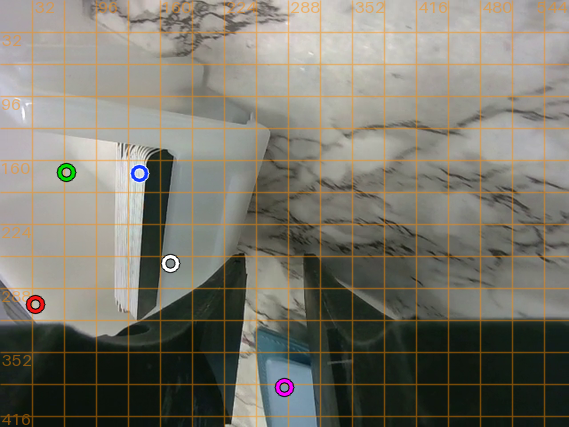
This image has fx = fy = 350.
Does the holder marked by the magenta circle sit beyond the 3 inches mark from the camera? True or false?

true

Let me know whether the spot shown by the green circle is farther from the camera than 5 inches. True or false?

true

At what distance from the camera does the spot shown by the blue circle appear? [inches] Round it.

4 inches

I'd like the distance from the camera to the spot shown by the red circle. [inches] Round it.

6 inches

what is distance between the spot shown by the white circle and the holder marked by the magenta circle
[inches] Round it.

3 inches

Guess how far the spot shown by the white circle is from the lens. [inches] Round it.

5 inches

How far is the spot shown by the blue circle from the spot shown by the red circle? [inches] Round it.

4 inches

